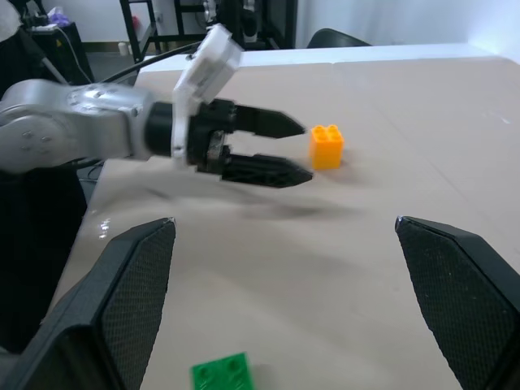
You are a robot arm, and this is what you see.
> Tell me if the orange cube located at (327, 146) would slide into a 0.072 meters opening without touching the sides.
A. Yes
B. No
A
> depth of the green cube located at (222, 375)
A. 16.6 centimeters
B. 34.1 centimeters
A
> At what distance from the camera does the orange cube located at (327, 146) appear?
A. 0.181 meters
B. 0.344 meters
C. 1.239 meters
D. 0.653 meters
B
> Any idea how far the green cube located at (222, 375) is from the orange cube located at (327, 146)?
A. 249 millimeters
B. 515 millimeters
A
